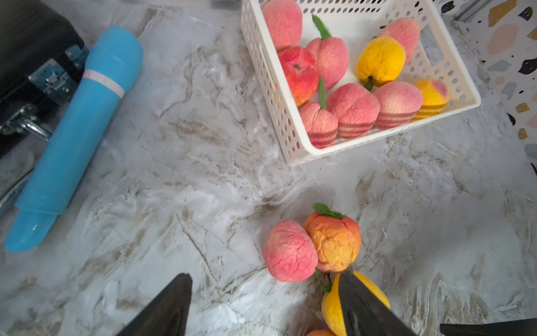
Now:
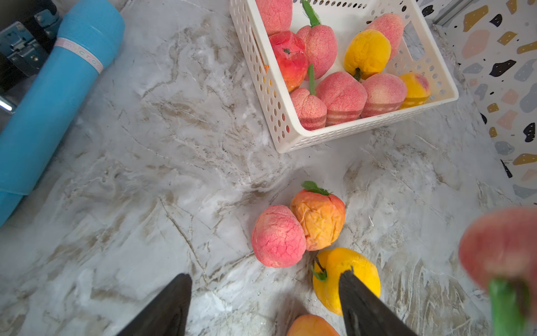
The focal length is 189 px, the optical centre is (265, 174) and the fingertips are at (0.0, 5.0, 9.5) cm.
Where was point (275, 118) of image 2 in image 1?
[286, 133]
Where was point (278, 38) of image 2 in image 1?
[287, 55]
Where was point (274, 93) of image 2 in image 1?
[284, 110]
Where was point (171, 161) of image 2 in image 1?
[186, 177]
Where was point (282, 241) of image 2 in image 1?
[294, 258]
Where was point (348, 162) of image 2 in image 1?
[360, 173]
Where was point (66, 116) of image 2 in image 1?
[93, 141]
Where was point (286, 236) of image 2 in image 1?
[297, 253]
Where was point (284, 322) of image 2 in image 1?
[295, 335]
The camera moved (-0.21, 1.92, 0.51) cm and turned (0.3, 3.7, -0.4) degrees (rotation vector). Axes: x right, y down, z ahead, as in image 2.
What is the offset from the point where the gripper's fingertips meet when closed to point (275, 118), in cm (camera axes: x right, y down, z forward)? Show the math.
In image 1: (286, 133)
Lens distortion: small
With the camera's turn undone = (286, 133) rotated by (-0.3, -3.7, 0.4) degrees = (274, 134)
Shift in y = 134 − 118 = 16 px
Pixels from centre = 134 − 174 = -40 px
Depth = (focal length × move down − pixels from centre × move ahead) ÷ shift = (189 × 1.92 − (-40) × 0.51) ÷ 16 = (362.88 − (-20.4)) ÷ 16 = 383.28 ÷ 16 = 24.0 cm
Right of the camera ≈ 1.3 cm
Down from the camera ≈ -6.7 cm
Offset = (right, down, depth) − fingertips = (1.3, -6.7, 24.0) − (0.0, 5.0, 9.5) = (1.3, -11.7, 14.5) cm
Between the fingers? no
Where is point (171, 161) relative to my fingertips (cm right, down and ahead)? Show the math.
In image 1: (186, 177)
Lens distortion: small
With the camera's turn undone = (186, 177) rotated by (-0.3, -3.7, 0.4) degrees = (171, 177)
Shift in y = 177 − 161 = 16 px
Pixels from centre = 177 − 174 = 3 px
Depth = (focal length × move down − pixels from centre × move ahead) ÷ shift = (189 × 1.92 − 3 × 0.51) ÷ 16 = (362.88 − 1.53) ÷ 16 = 361.35 ÷ 16 = 22.6 cm
Right of the camera = (x − centre x) × depth ÷ focal length = (171 − 265) × 22.6 ÷ 189 = -11.2 cm
Down from the camera = (y − centre y) × depth ÷ focal length = (161 − 174) × 22.6 ÷ 189 = -1.6 cm
Offset = (right, down, depth) − fingertips = (-11.2, -1.6, 22.6) − (0.0, 5.0, 9.5) = (-11.2, -6.6, 13.1) cm
Between the fingers? no
